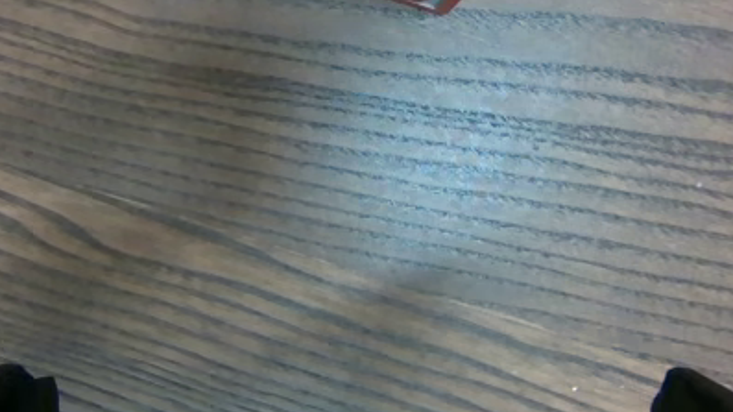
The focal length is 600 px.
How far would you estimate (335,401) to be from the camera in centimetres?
17.5

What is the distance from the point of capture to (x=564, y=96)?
0.18 metres

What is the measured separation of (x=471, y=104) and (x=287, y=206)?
61 mm

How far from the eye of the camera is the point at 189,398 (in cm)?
17.0

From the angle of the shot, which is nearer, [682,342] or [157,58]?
[157,58]

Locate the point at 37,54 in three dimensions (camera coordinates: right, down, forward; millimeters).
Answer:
(-92, -42, 160)

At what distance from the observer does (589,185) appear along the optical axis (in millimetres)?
181

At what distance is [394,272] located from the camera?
175 millimetres

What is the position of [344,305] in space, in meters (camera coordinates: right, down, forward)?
(-0.007, 0.029, 0.174)

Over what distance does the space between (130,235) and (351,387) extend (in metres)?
0.08

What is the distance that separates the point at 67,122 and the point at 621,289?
0.550 feet

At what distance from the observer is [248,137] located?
0.17 meters

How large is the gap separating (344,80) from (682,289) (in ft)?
0.39

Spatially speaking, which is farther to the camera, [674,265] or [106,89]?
[674,265]

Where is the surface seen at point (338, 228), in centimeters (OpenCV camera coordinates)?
(-0.8, 0.6, 17.3)

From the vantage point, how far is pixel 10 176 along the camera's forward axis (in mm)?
161

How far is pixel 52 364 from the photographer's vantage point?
0.542 ft

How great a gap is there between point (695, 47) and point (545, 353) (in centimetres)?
10.2

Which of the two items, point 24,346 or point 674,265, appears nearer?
point 24,346

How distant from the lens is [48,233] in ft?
0.54

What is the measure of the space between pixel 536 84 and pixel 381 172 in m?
0.05
